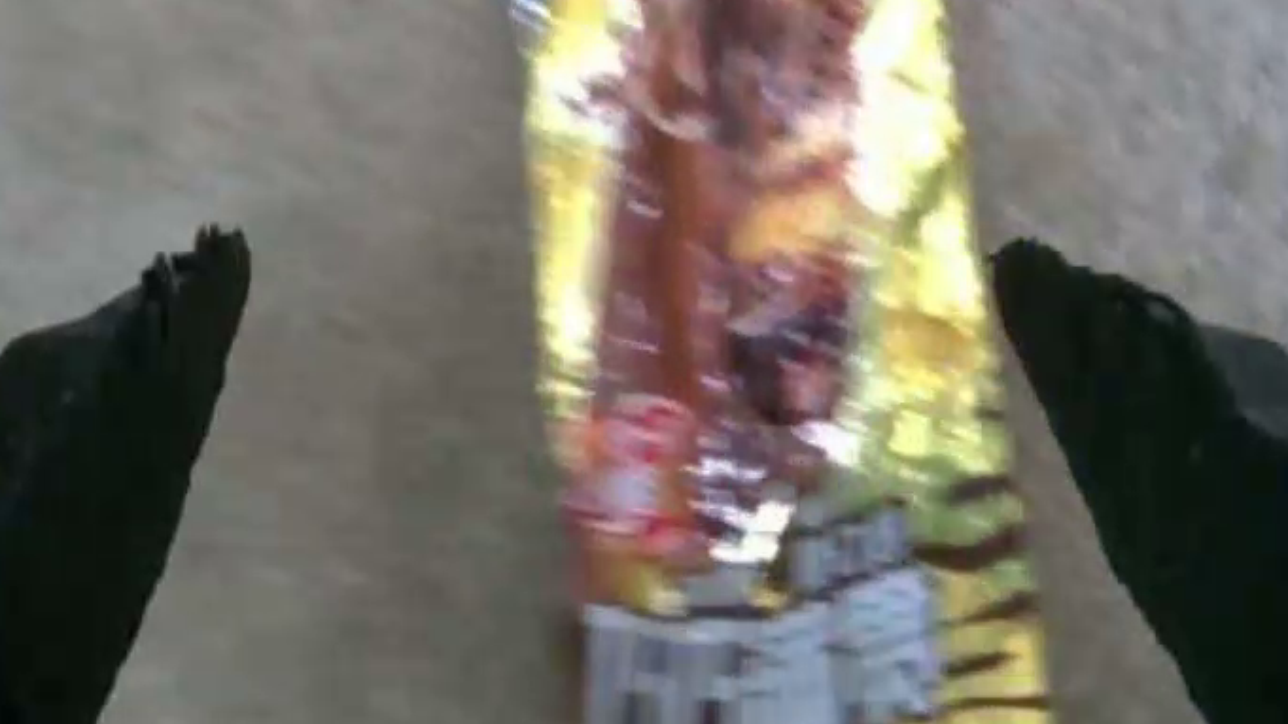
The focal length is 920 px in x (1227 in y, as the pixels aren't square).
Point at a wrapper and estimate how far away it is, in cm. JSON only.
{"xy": [806, 637], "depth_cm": 13.5}
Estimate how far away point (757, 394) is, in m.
0.146
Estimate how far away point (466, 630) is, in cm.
15.2
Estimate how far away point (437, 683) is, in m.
0.151
